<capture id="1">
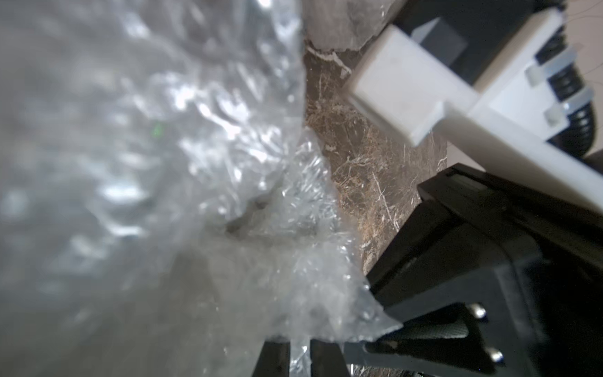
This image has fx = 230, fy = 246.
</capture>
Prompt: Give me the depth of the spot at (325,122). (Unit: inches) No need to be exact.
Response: 8 inches.

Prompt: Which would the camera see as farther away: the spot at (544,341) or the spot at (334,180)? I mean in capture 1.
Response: The spot at (334,180).

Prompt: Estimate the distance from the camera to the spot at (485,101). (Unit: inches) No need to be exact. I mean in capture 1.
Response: 3 inches.

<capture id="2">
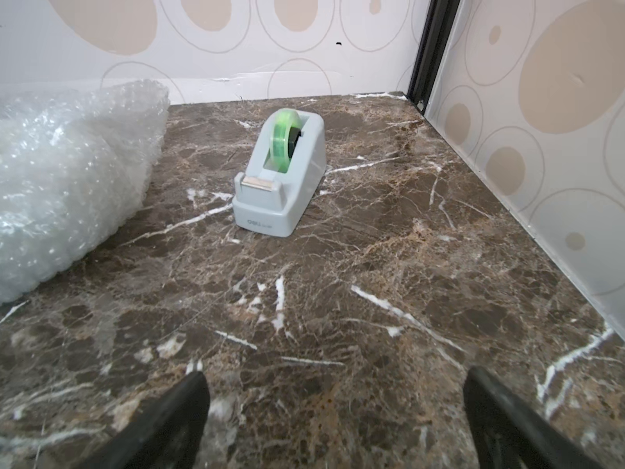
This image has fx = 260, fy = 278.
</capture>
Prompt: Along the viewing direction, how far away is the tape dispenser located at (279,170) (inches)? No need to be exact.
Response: 9 inches.

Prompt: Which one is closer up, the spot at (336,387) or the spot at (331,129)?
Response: The spot at (336,387).

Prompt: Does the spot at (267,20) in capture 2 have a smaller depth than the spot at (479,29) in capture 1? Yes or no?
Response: No.

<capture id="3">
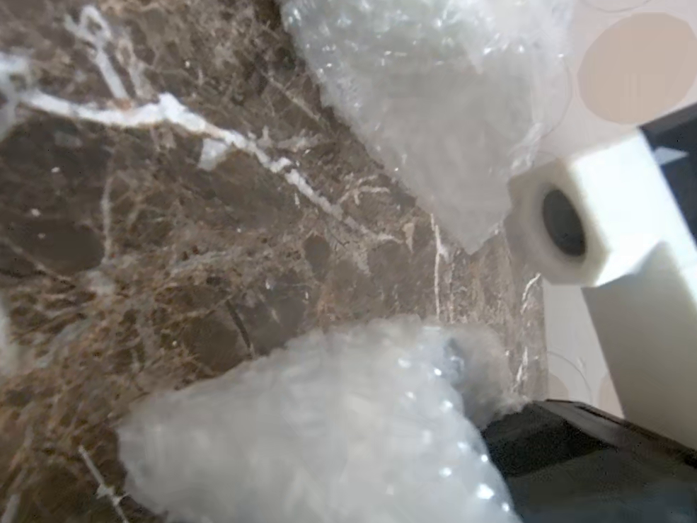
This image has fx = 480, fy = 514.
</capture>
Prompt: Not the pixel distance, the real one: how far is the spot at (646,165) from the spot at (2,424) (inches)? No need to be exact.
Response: 6 inches.

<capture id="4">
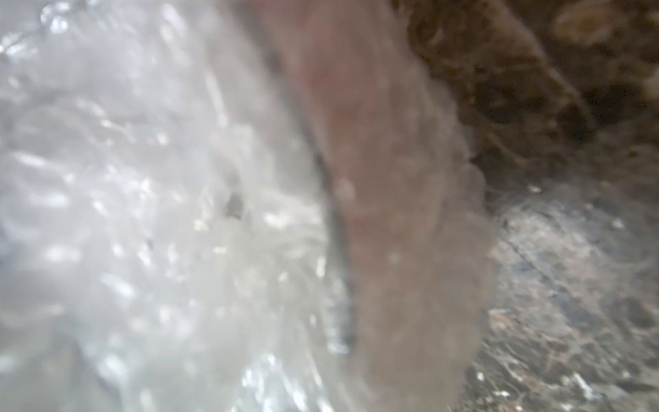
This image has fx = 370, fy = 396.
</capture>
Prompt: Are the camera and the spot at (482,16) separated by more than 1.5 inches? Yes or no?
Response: Yes.

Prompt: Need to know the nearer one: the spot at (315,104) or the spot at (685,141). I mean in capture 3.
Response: The spot at (685,141).

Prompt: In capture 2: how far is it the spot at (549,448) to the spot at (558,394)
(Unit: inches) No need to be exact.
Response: 6 inches.

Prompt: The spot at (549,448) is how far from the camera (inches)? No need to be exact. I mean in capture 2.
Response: 2 inches.

